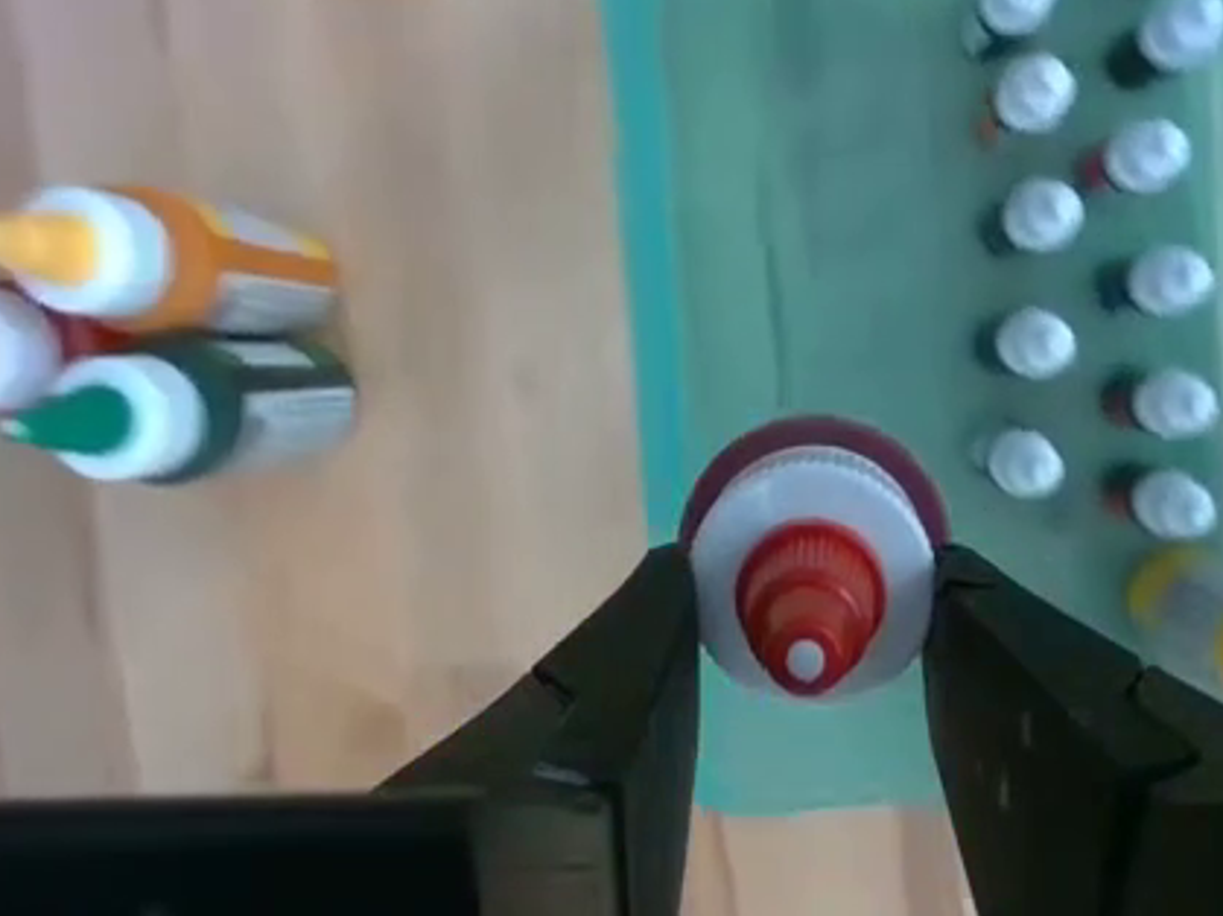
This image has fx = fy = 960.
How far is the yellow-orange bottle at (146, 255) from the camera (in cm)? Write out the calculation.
Actual size ~ 3.2 cm
Edges: (129, 327), (162, 194)
Apparent size = sqrt((162 - 129)**2 + (327 - 194)**2) = 137 px
Depth = focal length * actual size / apparent size = 960 * 3.2 / 137 = 22.4 cm
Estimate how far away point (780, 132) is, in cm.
29.1
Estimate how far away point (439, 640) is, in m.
0.305
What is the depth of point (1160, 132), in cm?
24.8
